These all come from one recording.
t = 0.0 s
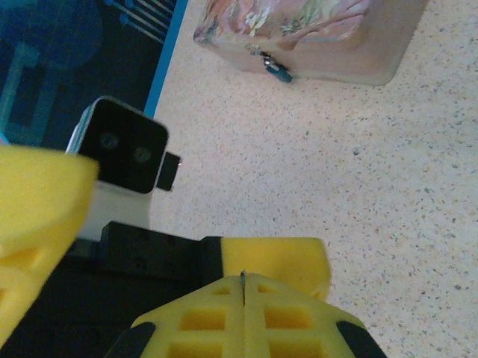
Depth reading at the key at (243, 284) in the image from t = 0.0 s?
8.3 cm
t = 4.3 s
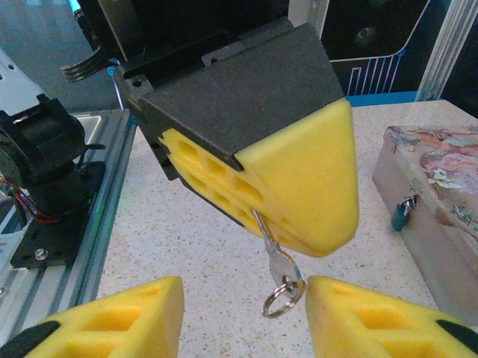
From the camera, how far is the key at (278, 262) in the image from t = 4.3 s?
9.1 cm
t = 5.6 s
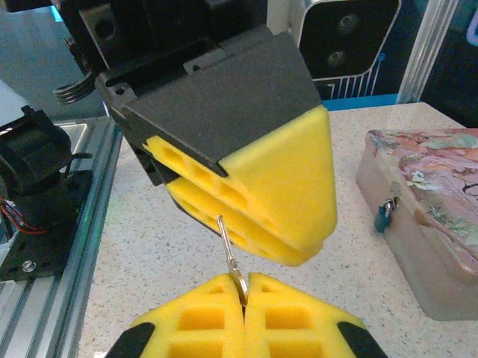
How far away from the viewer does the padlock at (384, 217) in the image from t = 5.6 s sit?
36.0 cm
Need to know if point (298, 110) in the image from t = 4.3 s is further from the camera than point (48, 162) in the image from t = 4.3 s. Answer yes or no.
no
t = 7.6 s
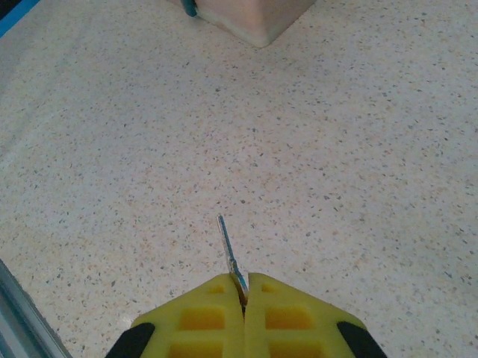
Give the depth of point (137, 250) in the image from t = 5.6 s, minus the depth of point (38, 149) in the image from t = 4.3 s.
6.2 cm
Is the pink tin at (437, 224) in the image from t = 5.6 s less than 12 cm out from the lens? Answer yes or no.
no
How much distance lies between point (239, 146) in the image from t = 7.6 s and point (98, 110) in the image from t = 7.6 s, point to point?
20.0 cm
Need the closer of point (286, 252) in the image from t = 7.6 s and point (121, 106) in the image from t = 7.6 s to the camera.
point (286, 252) in the image from t = 7.6 s
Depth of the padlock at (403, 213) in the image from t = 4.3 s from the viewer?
34.5 cm
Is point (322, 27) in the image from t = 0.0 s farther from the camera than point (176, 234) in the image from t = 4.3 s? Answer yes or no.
no
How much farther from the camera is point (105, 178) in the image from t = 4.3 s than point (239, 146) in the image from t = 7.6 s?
18.6 cm
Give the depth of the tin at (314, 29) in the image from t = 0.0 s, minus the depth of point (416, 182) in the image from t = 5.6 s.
-9.4 cm
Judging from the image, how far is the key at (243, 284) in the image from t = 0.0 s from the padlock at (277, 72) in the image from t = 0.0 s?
29.7 cm
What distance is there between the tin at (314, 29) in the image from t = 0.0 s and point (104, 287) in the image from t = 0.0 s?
24.1 cm
